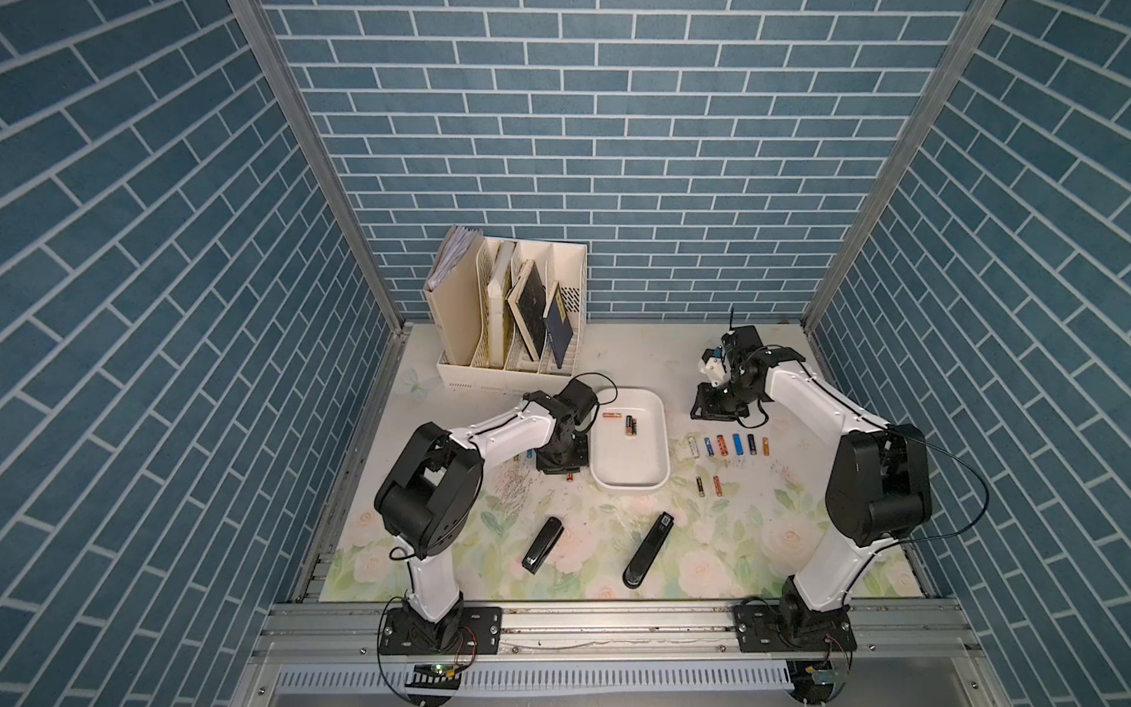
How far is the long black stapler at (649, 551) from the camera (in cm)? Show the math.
Physical size ≈ 15.5 cm
Endpoints: (626, 587), (672, 515)
Apparent size = √((672 − 626)² + (587 − 515)²) = 85 px
Focal length ≈ 430 px
Distance = focal length × physical size ÷ apparent size = 430 × 15.5 ÷ 85 = 78.4 cm
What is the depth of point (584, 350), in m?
1.170
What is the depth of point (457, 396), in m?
1.076
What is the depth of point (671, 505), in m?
0.904
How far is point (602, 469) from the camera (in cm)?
94.5
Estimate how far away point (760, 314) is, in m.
1.260
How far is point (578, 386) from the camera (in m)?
0.772
